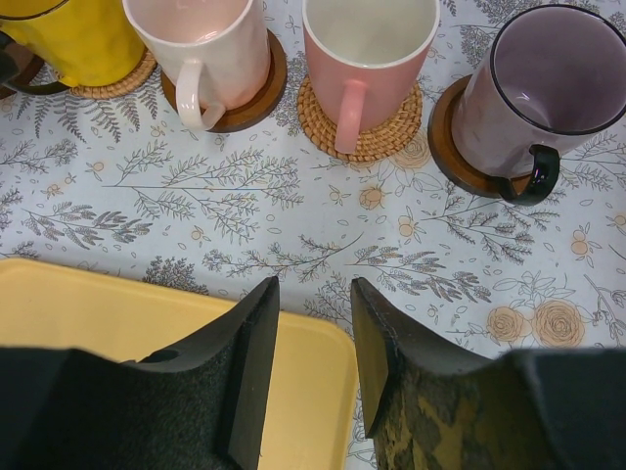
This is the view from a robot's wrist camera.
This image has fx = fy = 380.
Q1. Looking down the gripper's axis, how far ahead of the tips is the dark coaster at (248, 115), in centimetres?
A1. 20.1

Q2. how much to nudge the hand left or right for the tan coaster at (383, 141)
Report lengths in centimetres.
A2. right by 5.6

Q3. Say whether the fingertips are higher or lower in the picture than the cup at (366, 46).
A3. Lower.

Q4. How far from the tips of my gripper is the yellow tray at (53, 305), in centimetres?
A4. 25.7

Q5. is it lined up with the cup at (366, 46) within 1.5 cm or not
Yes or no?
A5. No.

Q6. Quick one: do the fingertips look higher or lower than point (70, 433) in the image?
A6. Higher.

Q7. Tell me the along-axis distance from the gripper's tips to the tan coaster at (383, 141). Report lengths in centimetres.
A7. 18.4

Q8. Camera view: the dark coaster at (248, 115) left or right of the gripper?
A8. left

